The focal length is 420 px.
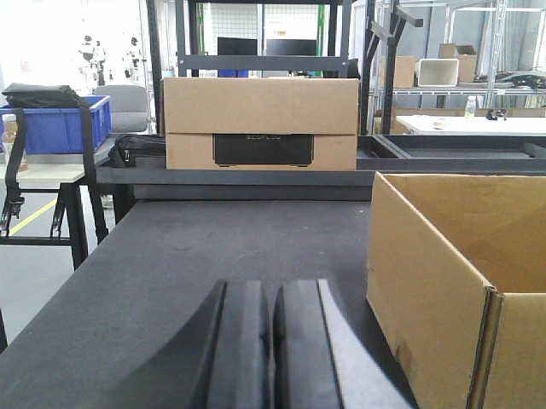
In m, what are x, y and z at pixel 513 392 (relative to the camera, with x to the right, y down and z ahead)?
(0.185, 0.153, 0.313)

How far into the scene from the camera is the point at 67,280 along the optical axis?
67.7cm

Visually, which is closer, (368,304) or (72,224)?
(368,304)

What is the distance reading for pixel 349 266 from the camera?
73.7 centimetres

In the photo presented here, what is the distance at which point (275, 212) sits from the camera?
37.87 inches

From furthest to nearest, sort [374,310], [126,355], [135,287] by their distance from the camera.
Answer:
[135,287] → [374,310] → [126,355]

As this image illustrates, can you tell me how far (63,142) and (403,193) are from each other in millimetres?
1209

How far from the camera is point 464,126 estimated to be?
7.736ft

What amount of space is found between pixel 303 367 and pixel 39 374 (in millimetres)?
531

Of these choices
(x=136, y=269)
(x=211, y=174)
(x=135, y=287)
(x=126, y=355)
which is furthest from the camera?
(x=211, y=174)

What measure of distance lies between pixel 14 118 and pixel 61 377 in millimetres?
1096

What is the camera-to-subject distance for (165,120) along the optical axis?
3.188 ft

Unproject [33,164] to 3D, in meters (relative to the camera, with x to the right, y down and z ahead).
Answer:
(-0.762, -0.073, 1.409)

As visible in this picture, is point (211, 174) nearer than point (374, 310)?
No

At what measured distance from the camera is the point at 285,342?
77mm

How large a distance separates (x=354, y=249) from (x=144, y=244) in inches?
15.79

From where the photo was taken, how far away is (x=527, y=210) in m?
0.583

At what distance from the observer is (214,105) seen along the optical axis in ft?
3.166

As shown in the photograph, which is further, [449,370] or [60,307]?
[60,307]

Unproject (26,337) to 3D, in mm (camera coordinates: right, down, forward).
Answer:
(-307, 198, 552)

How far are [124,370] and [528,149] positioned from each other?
6.391ft

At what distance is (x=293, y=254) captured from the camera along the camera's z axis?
2.548 ft

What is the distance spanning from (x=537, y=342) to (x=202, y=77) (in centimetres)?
80.9
